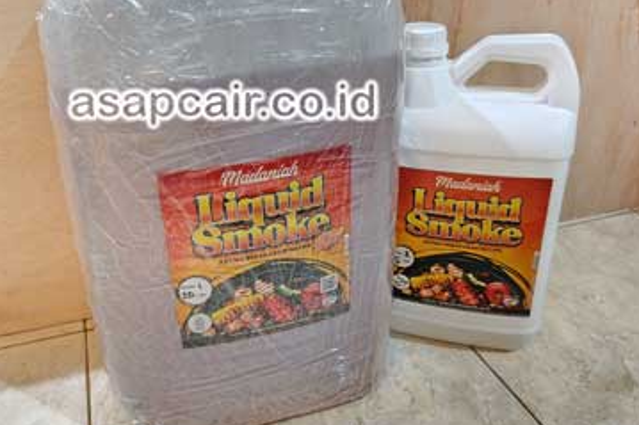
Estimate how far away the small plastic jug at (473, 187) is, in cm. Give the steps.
Edges: (502, 33), (485, 348)
Physical span ≈ 34.0 cm
Apparent span = √((502 - 485)² + (348 - 33)²) = 315 px
Focal length ≈ 570 px
Depth = focal length × physical span / apparent span = 570 × 34.0 / 315 = 61.5 cm
